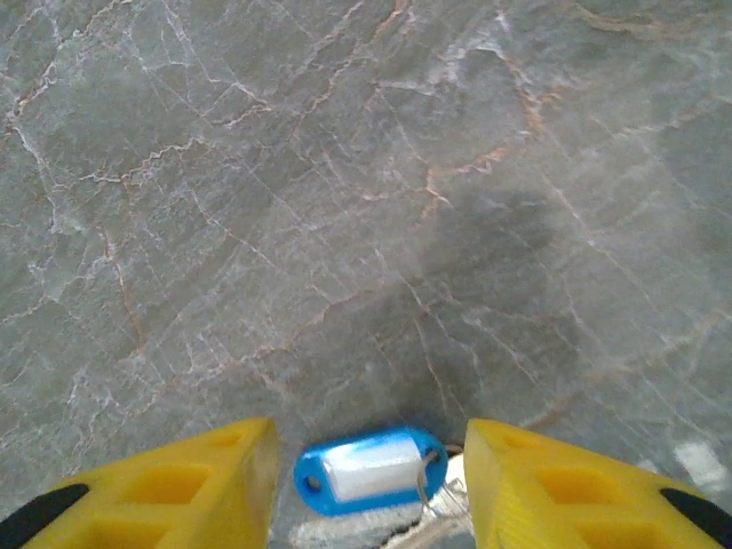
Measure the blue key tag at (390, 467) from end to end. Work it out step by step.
Real size ≈ 4.6 cm
Edge pixels: (295, 484), (447, 458)
Apparent size = √((447 − 295)² + (484 − 458)²) = 154 px
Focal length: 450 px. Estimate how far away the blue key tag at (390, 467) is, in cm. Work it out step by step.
Distance from the camera = focal length × real size / apparent size = 450 × 4.6 / 154 = 13.4 cm
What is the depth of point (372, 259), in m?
0.13
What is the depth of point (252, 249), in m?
0.14
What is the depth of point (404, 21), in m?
0.12
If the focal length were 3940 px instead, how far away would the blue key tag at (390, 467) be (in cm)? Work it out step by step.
Distance from the camera = focal length × real size / apparent size = 3940 × 4.6 / 154 = 117.7 cm
